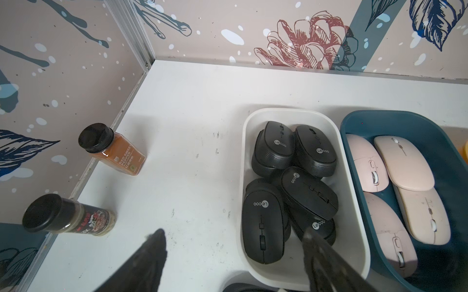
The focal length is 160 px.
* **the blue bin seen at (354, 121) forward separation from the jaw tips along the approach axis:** 22.4 centimetres
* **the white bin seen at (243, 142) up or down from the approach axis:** down
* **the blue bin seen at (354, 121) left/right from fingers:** right 22.4 centimetres
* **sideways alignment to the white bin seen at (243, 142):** right 1.8 centimetres
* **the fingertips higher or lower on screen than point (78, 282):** higher
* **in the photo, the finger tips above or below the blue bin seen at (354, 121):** below
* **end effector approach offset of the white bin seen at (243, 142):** 18.0 centimetres
